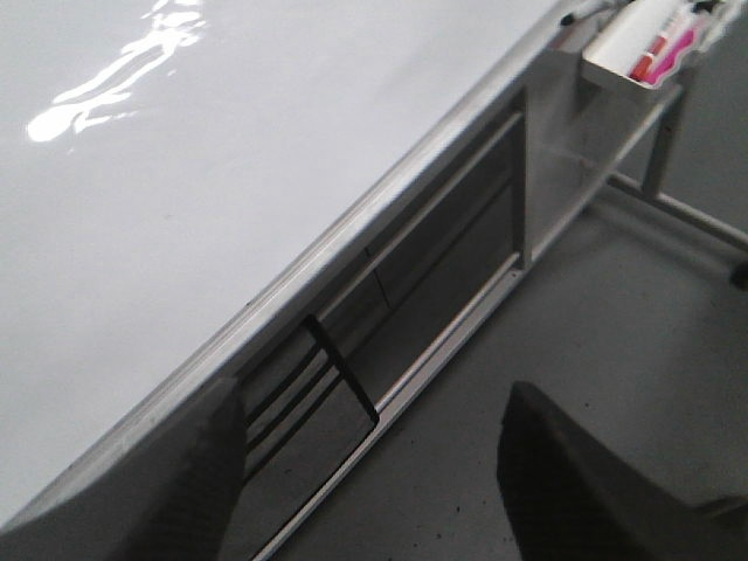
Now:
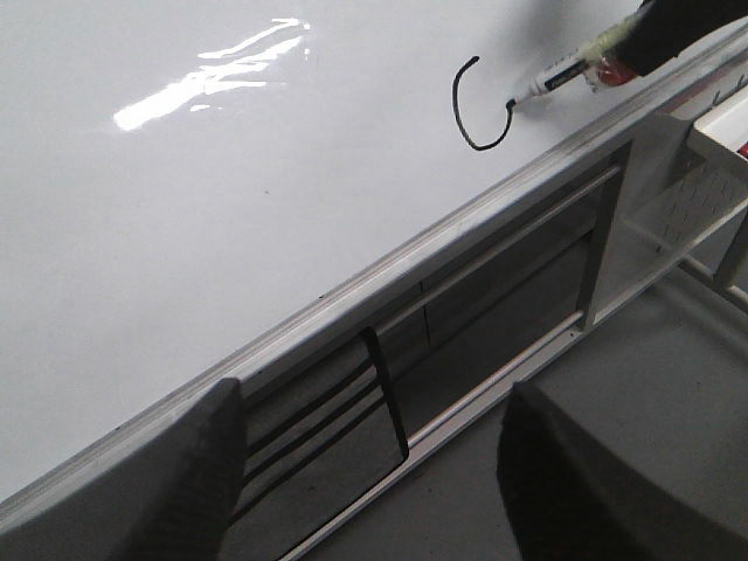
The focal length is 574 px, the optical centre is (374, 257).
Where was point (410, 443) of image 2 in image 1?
[378, 408]
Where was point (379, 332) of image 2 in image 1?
[321, 317]
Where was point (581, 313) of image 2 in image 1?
[518, 254]
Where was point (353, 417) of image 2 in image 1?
[313, 400]
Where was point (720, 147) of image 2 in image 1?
[612, 75]
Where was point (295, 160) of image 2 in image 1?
[191, 179]
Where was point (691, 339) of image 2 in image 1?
[630, 251]
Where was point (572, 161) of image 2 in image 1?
[465, 126]
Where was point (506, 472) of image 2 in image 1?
on the gripper
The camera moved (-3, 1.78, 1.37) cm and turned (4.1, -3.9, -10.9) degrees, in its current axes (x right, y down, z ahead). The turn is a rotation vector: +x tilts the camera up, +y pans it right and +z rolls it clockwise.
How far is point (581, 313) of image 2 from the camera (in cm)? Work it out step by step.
In image 1: (518, 254)
Lens distortion: small
Without the rotation = (518, 254) rotated by (-4.1, 3.9, 10.9) degrees = (555, 327)
Shift in x = 555 - 581 = -26 px
Pixels from centre = 555 - 374 = 181 px
Depth = (focal length × move right - pixels from centre × move ahead) / shift = (574 × (-3) - 181 × 1.37) / (-26) = (-1722 - 247.97) / (-26) = -1969.97 / (-26) = 75.8 cm
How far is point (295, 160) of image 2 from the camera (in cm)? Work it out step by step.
In image 1: (191, 179)
Lens distortion: small
Without the rotation = (191, 179) rotated by (-4.1, 3.9, 10.9) degrees = (248, 193)
Shift in x = 248 - 295 = -47 px
Pixels from centre = 248 - 374 = -126 px
Depth = (focal length × move right - pixels from centre × move ahead) / shift = (574 × (-3) - (-126) × 1.37) / (-47) = (-1722 - (-172.62)) / (-47) = -1549.38 / (-47) = 33.0 cm
